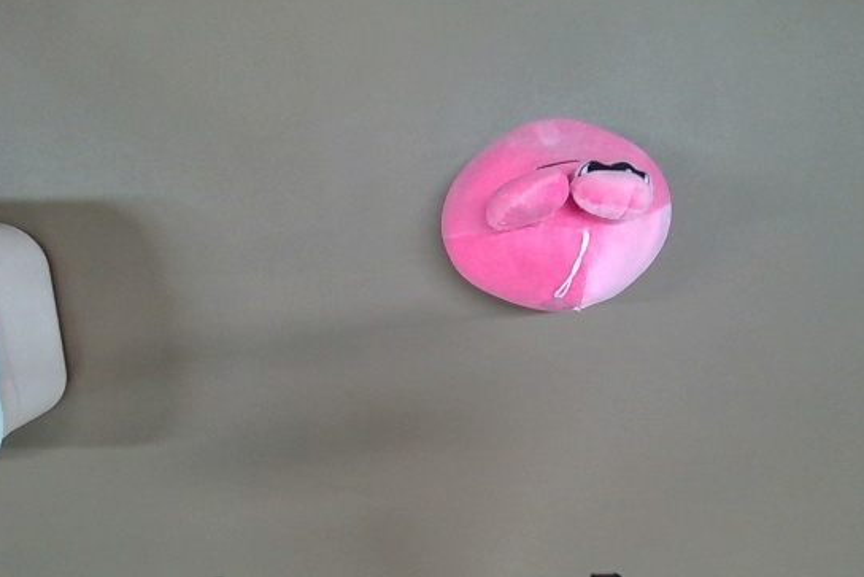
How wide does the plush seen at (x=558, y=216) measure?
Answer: Approximately 169 mm.
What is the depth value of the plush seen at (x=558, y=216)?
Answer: Roughly 443 mm.
